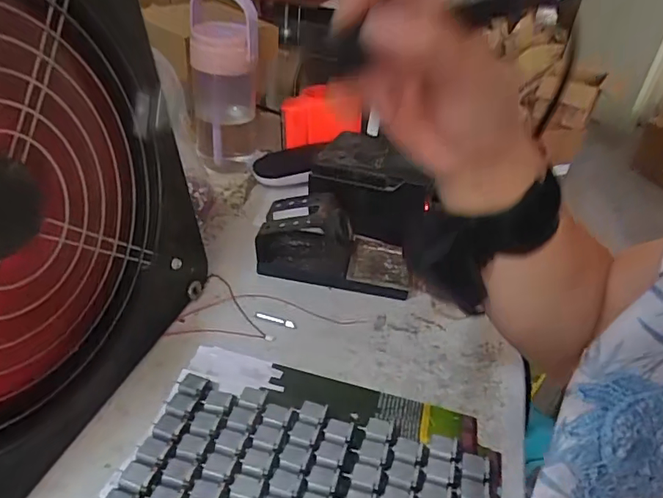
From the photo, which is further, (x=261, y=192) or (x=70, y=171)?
(x=261, y=192)

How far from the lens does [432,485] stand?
34.8 cm

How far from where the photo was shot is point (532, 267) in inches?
12.29

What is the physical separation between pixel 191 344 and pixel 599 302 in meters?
0.323

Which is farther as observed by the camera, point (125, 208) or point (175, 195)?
point (175, 195)

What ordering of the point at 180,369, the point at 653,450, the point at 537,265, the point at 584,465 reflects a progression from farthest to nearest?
the point at 180,369 → the point at 537,265 → the point at 584,465 → the point at 653,450

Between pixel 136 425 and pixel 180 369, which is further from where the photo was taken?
pixel 180 369

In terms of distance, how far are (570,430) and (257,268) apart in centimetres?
35.3

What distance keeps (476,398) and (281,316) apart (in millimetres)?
190

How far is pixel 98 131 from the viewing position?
345mm

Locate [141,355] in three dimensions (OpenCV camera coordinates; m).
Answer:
(-0.164, 0.091, 0.433)

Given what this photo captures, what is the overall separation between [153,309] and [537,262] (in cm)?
31.8

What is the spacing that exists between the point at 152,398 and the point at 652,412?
0.332 metres

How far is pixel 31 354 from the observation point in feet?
1.017

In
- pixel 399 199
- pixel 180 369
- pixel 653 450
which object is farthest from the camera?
pixel 399 199

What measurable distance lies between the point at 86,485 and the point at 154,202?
21.4 cm

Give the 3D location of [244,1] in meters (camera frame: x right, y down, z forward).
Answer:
(-0.096, -0.272, 0.552)

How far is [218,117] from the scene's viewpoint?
0.708 m

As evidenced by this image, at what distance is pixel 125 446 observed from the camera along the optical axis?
0.361 meters

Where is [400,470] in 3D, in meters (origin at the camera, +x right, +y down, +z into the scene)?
(0.049, 0.156, 0.353)

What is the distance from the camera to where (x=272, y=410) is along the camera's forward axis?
382mm

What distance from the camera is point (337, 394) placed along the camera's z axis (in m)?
0.418

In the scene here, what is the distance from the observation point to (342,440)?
36.6 cm
